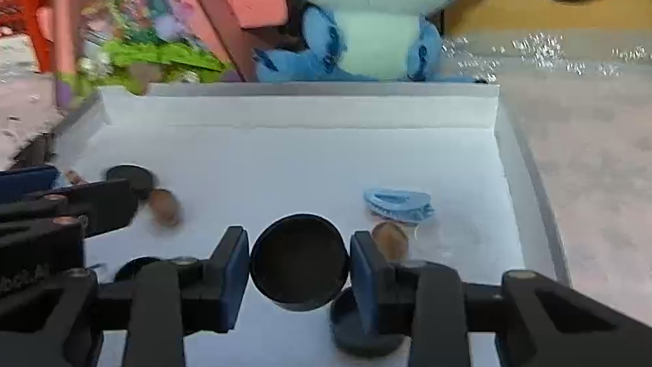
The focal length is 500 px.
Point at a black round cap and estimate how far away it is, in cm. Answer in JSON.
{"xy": [298, 265], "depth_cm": 14.1}
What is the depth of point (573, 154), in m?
0.28
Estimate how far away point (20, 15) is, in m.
0.46
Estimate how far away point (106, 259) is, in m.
0.24
